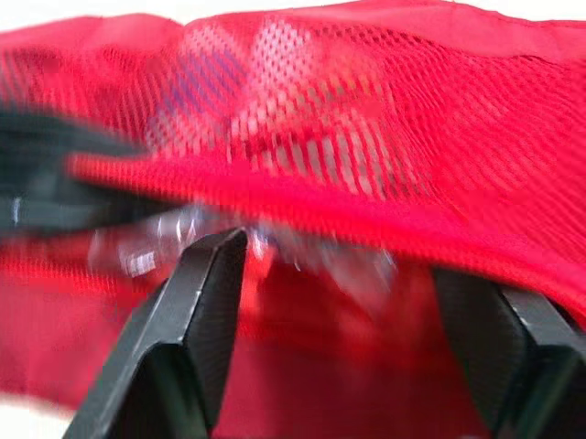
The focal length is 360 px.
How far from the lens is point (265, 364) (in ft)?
0.319

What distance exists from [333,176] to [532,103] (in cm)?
7.7

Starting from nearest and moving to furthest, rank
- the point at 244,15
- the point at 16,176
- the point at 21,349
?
1. the point at 16,176
2. the point at 21,349
3. the point at 244,15

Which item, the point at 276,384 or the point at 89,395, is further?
the point at 276,384

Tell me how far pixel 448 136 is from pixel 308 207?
0.067 metres

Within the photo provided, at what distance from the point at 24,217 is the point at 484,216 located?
112mm

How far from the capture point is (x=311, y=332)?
100 mm

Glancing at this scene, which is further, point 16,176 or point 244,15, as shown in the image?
point 244,15

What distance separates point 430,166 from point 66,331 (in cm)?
11.6

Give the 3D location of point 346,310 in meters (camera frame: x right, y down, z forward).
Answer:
(0.015, 0.026, 0.101)

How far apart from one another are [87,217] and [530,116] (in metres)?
0.131

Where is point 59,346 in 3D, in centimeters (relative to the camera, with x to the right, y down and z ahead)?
(-6.8, 3.7, 10.2)

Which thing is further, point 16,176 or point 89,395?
point 16,176

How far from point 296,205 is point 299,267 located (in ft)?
0.133

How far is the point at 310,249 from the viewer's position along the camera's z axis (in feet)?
0.337

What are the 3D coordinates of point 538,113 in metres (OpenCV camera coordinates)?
(0.079, -0.034, 0.113)

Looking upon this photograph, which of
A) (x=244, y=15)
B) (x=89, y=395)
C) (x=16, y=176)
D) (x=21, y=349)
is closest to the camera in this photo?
(x=89, y=395)

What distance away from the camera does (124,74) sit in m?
0.129

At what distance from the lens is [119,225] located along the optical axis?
8.1 cm

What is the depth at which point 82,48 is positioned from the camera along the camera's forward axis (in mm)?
134

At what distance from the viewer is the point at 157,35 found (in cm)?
14.3

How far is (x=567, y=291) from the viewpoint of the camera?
6.3cm

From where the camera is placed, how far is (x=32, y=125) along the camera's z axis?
82 mm
